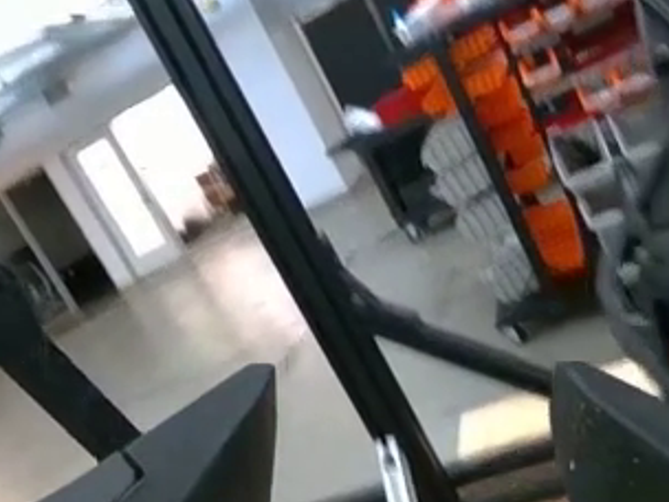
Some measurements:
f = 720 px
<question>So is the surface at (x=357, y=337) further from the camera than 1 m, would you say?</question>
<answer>Nope</answer>
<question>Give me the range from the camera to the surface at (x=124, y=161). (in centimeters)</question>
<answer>523.2 cm</answer>
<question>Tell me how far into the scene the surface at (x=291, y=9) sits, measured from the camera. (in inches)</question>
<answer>198.3 in</answer>
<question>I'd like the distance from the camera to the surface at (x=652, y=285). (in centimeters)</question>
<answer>27.3 cm</answer>
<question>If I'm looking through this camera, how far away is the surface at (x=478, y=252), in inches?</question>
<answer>111.9 in</answer>
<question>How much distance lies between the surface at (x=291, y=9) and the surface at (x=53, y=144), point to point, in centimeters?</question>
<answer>195.1 cm</answer>
